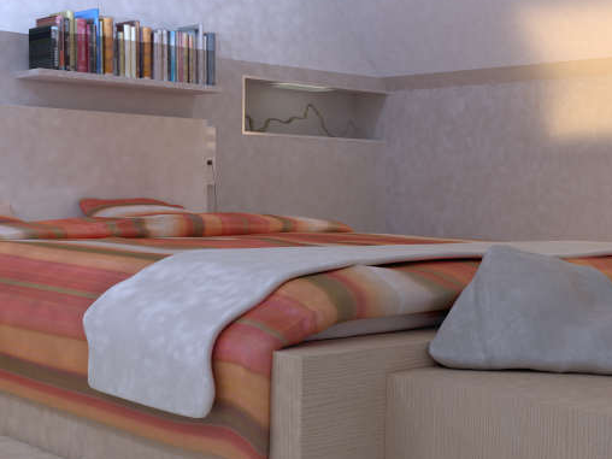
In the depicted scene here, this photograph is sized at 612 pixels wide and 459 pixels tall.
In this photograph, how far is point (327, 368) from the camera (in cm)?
198

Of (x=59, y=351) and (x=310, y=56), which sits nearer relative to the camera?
(x=59, y=351)

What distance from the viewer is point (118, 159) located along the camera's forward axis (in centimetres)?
501

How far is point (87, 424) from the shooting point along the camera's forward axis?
100 inches

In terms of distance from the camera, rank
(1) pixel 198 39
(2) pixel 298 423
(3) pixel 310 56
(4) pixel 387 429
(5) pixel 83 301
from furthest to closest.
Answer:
(3) pixel 310 56, (1) pixel 198 39, (5) pixel 83 301, (4) pixel 387 429, (2) pixel 298 423

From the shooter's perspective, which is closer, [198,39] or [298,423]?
[298,423]

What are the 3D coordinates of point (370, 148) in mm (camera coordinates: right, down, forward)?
(371, -460, 6140)

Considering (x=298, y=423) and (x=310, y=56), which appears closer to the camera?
(x=298, y=423)

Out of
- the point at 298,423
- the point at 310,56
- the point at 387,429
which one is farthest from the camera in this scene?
the point at 310,56

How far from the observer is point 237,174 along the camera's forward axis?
556 centimetres

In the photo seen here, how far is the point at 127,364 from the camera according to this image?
2.26 metres

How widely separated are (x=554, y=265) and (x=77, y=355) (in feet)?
3.61

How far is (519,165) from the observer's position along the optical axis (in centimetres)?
546

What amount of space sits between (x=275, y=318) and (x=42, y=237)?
1.83 m

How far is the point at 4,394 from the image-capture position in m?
2.89

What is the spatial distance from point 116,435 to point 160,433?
25cm

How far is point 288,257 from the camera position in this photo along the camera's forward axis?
7.74ft

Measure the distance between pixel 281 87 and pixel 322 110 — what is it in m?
0.41

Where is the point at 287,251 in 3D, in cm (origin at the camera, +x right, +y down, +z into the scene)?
(-4, 5, 246)

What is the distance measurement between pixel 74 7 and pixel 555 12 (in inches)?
86.2

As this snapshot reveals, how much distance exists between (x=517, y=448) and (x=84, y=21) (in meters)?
3.48

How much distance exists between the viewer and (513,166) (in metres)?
5.49

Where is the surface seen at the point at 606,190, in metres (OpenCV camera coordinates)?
(1.45, -0.19, 5.05)
